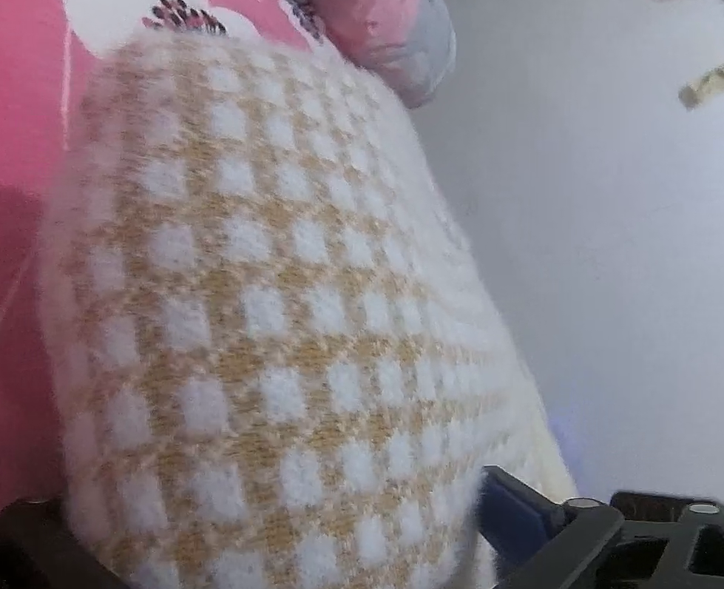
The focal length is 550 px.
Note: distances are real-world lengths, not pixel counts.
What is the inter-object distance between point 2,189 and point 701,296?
1.544 meters

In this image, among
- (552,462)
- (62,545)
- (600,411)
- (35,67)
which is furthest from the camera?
(600,411)

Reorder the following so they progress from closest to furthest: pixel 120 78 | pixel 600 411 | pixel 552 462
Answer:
1. pixel 120 78
2. pixel 552 462
3. pixel 600 411

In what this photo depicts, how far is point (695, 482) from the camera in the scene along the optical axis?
118.9 cm

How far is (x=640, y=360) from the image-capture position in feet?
4.353

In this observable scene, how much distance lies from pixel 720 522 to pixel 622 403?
140.6 cm

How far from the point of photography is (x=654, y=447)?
125.7 cm

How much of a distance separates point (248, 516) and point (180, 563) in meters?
0.014

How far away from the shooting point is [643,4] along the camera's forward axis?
1.541m

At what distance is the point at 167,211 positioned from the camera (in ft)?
0.288

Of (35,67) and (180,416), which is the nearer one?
(180,416)

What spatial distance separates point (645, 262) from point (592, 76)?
2.052ft

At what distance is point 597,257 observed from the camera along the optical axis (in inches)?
56.64

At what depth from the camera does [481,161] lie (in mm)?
1642

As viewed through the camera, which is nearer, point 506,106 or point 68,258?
point 68,258

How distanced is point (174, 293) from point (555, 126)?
1.696 meters

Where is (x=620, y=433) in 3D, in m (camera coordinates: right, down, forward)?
(0.679, 0.344, 1.303)

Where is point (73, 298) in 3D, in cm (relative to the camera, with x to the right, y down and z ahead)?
(-4.9, 0.0, 8.6)

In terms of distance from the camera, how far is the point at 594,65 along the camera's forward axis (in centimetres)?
156.6

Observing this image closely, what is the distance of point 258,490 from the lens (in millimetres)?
81

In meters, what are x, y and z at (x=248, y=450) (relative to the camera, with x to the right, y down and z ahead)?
(-0.017, 0.024, 0.082)

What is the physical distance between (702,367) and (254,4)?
1.340m

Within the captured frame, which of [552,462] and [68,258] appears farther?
[552,462]
